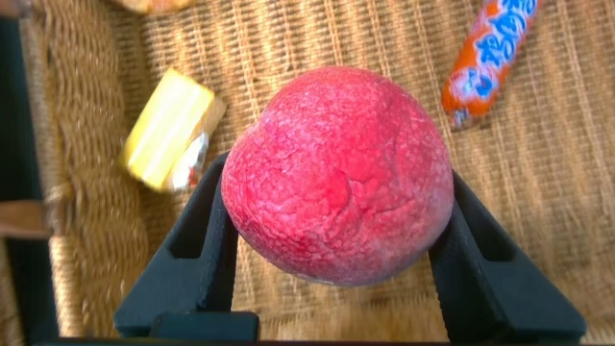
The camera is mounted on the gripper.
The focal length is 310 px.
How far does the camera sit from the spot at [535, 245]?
That's 0.188 m.
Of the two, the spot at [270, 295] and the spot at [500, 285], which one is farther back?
The farther one is the spot at [270, 295].
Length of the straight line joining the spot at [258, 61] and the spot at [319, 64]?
0.040 m
